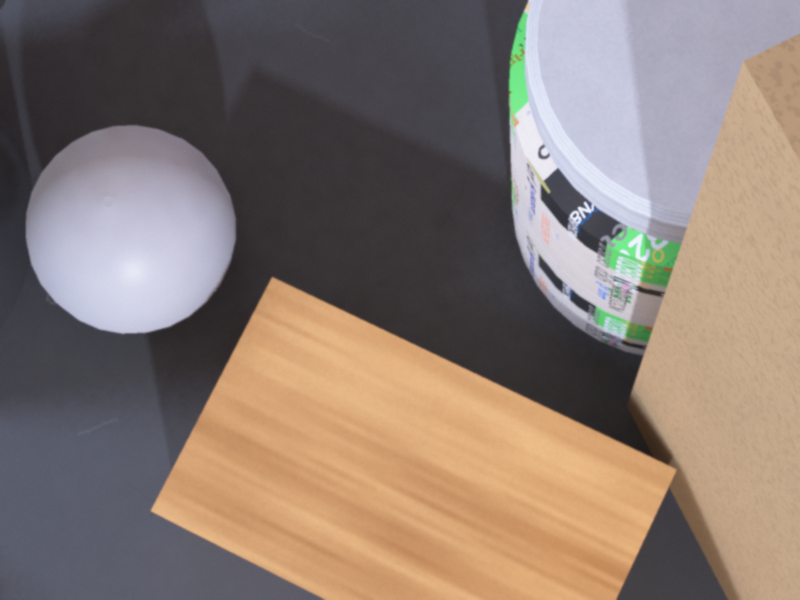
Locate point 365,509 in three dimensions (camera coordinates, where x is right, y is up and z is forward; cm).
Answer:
(-0.7, -4.2, 36.6)

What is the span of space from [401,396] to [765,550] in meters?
0.088

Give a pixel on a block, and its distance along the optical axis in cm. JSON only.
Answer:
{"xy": [402, 471], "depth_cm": 36.7}

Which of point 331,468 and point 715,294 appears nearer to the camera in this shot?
point 715,294

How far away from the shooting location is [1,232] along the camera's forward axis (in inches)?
15.50

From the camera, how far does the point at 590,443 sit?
366 millimetres

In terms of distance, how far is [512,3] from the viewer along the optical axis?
0.423 meters

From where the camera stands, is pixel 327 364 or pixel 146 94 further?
pixel 146 94

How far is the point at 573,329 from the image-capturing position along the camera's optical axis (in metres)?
0.405

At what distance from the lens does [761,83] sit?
186 mm

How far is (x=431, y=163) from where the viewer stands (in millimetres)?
416

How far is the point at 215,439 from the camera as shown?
37.1cm

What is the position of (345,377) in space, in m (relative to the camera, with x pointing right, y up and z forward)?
(-0.011, -0.016, 0.372)

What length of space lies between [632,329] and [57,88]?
0.149m

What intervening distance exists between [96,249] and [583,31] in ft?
0.389

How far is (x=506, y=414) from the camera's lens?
0.368 m

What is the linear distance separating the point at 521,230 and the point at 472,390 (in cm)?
3.8

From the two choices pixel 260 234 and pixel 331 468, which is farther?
pixel 260 234
